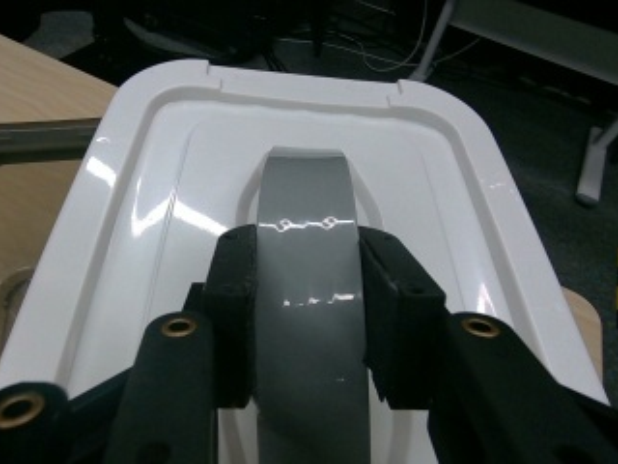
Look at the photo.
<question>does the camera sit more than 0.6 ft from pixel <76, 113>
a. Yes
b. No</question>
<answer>a</answer>
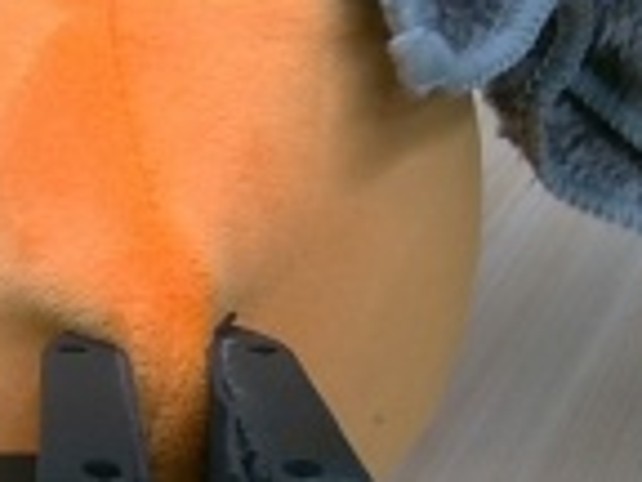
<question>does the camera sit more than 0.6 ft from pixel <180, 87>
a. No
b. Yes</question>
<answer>a</answer>
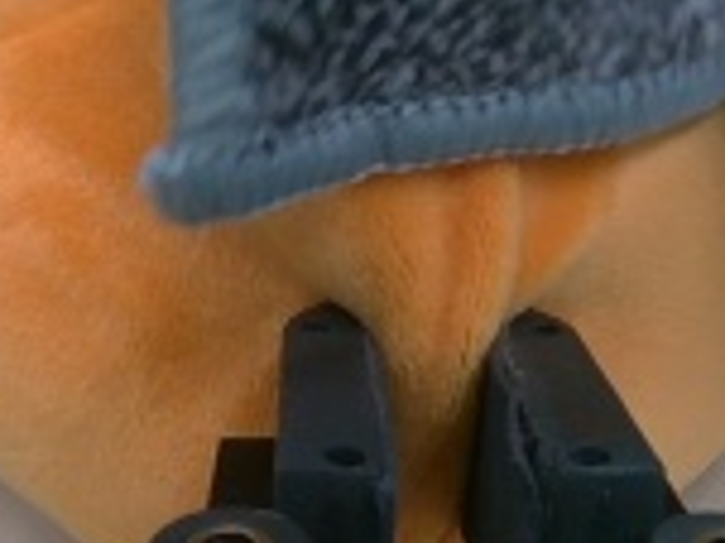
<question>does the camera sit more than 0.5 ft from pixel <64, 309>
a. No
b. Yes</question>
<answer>a</answer>
